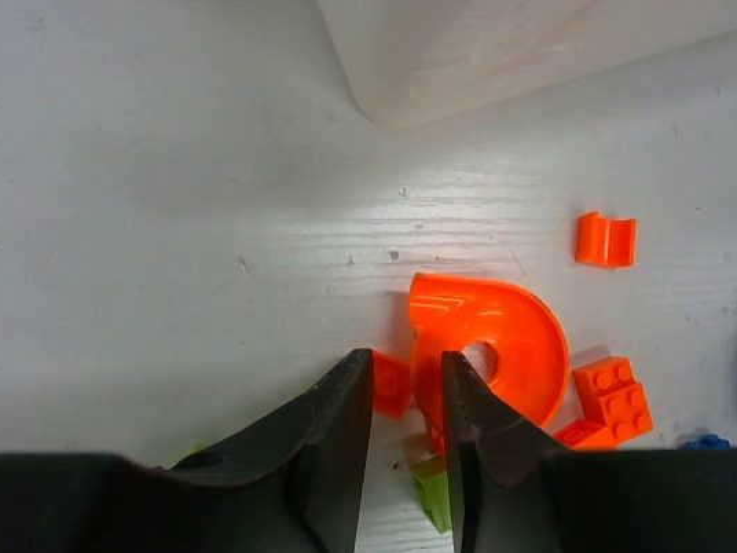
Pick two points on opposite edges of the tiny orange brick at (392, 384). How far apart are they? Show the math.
Actual size ≈ 1.8 cm
Opposite edges: (392, 358), (392, 417)
Size in pixels = 417 − 358 = 59 px
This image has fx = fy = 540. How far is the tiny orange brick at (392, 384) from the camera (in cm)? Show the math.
Depth = focal length × actual size / size in pixels = 540 × 1.8 / 59 = 16.5 cm
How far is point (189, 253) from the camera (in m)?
0.147
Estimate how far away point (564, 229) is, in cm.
17.8
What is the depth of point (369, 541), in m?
0.157
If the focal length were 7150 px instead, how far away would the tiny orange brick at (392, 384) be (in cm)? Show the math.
Depth = focal length × actual size / size in pixels = 7150 × 1.8 / 59 = 218.1 cm
